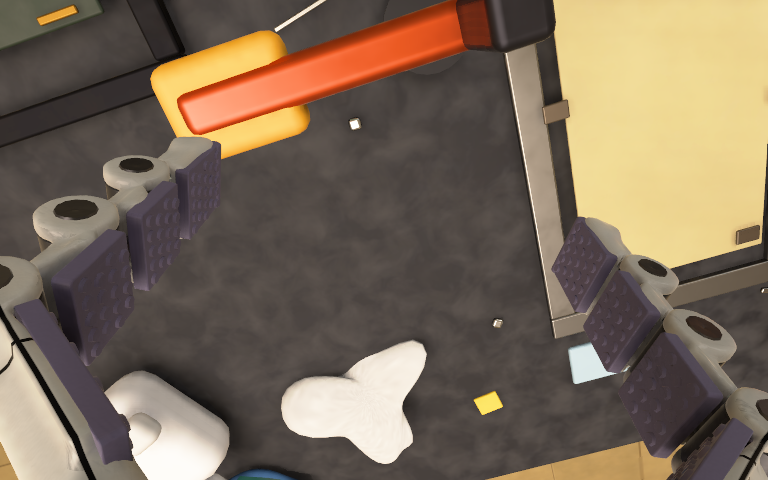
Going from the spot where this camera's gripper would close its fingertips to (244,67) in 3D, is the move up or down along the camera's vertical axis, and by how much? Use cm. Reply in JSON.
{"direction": "up", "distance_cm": 8.6}

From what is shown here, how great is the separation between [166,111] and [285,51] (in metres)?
0.08

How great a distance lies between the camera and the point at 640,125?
1.612 ft

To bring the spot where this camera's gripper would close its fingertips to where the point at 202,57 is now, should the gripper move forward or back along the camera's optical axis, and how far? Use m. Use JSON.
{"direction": "forward", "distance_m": 0.098}

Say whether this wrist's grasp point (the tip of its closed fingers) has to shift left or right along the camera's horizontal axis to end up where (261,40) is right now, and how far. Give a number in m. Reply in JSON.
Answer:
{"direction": "left", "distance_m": 0.072}

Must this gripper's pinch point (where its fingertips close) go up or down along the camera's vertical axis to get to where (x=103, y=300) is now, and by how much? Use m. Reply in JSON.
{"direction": "down", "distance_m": 0.022}

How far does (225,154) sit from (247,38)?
0.221ft

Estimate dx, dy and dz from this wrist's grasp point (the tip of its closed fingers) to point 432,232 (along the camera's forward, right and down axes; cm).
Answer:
(40.3, 5.5, 0.1)

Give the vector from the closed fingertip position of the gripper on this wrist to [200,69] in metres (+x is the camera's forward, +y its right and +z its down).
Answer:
(0.099, -0.106, -0.084)

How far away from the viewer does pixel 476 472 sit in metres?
0.73

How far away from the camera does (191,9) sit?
0.44 meters

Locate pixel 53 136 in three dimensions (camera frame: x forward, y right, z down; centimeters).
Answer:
(48.5, -35.8, -11.2)

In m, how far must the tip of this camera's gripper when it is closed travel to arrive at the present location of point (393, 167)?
0.37

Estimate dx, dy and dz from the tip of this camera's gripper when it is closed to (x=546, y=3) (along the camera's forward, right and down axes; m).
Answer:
(0.033, 0.061, -0.086)

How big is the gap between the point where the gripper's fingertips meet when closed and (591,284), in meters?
0.06

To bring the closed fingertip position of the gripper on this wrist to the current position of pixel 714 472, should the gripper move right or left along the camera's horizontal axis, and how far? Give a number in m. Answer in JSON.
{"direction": "right", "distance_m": 0.049}

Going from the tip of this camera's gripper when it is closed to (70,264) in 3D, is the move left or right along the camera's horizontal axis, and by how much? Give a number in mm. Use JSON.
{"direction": "left", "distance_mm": 62}

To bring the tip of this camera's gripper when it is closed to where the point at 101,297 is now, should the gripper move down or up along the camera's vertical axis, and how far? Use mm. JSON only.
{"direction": "down", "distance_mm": 22}

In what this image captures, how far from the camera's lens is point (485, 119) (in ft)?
1.64

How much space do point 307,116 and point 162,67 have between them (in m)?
0.08
